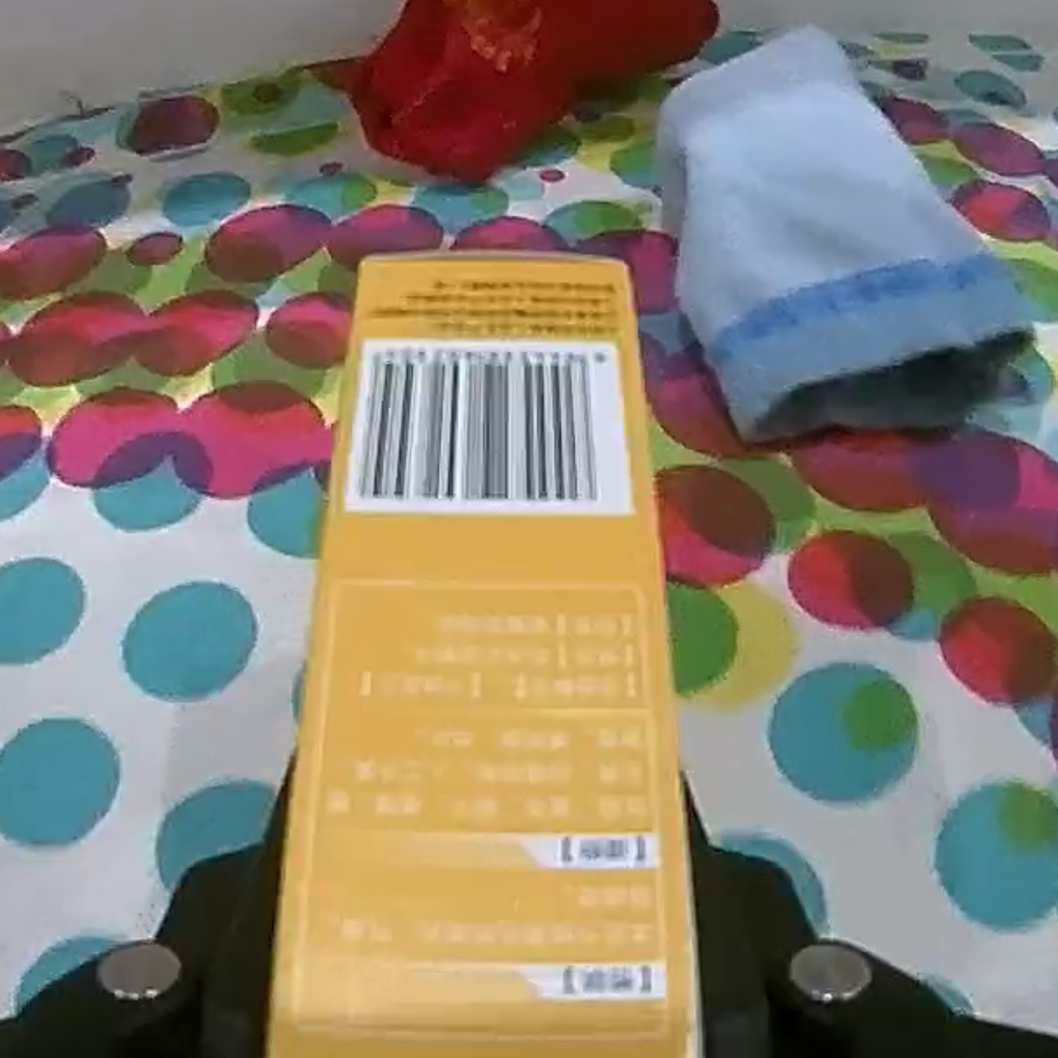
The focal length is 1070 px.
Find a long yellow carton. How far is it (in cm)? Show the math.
Location: (488, 602)
Endpoints: (301, 687), (671, 681)
Apparent size = √((671 − 301)² + (687 − 681)²) = 370 px
True size ≈ 2.9 cm
Depth = focal length × true size / apparent size = 1070 × 2.9 / 370 = 8.4 cm
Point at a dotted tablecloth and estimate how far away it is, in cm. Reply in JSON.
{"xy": [82, 673], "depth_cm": 17.5}
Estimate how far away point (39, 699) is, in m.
0.172
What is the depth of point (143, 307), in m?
0.242
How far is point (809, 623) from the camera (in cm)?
17.5
